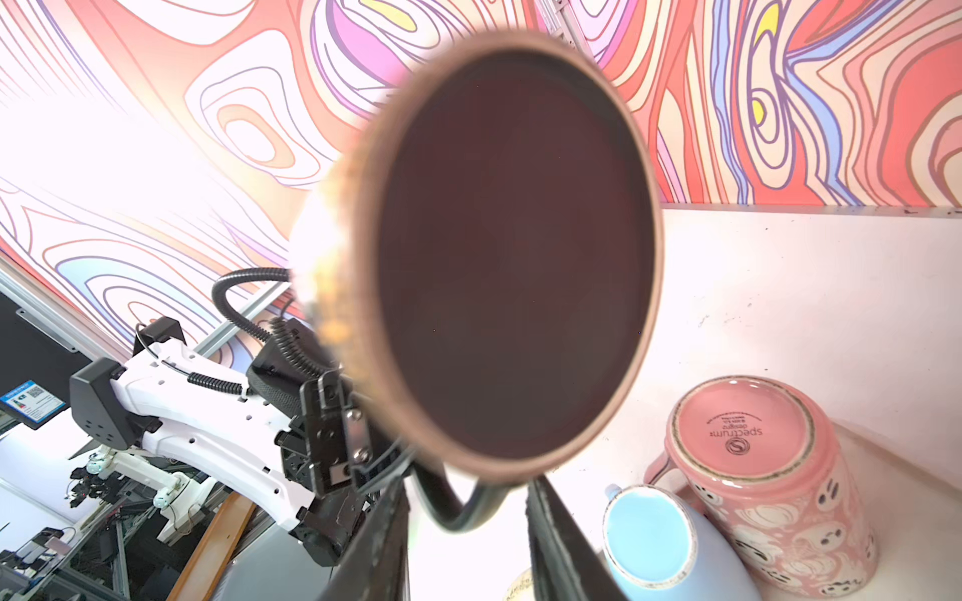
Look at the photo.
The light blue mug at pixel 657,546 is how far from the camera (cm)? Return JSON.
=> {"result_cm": 20.8}
